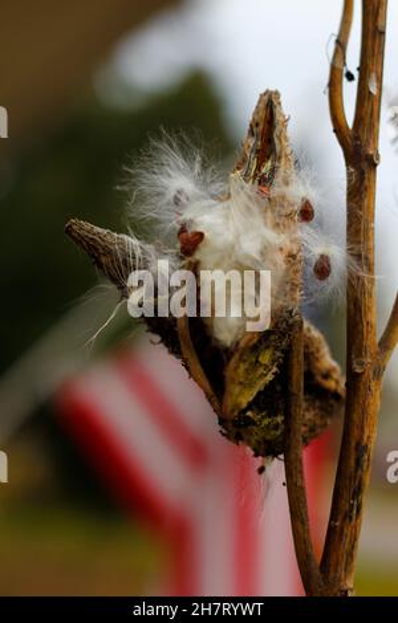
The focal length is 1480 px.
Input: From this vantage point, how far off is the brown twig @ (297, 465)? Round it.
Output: Approximately 40 cm
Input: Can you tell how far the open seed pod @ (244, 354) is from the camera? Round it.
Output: Approximately 39 cm
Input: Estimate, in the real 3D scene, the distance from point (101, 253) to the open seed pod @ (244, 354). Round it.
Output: Approximately 5 cm
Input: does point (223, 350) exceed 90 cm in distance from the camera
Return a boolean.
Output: False
